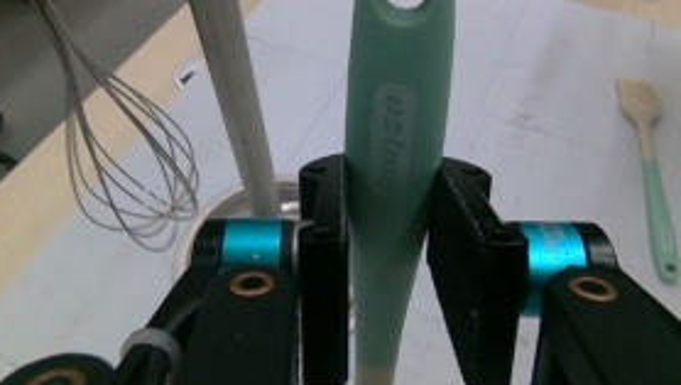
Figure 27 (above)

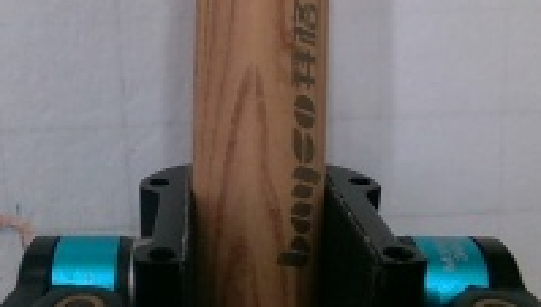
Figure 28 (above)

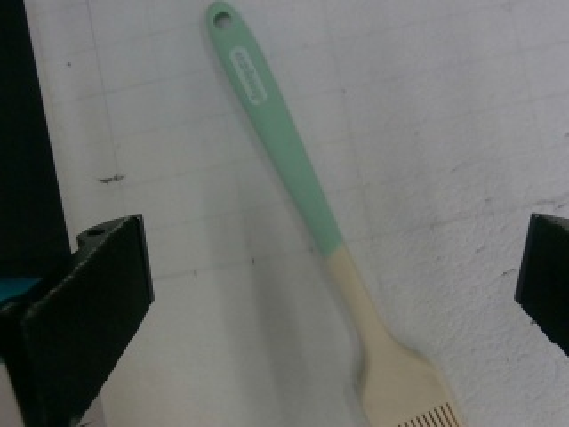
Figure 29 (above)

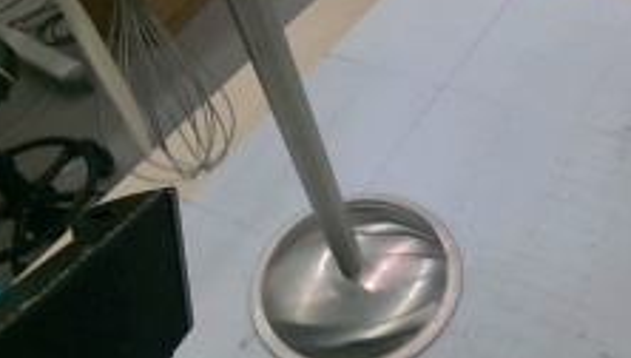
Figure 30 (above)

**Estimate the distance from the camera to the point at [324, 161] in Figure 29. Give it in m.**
around 0.153 m

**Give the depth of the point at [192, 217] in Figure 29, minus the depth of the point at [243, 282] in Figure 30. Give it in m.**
-0.298 m

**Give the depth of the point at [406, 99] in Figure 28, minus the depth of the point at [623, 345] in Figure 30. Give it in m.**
-0.234 m

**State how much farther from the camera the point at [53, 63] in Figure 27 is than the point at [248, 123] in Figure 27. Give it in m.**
around 1.166 m

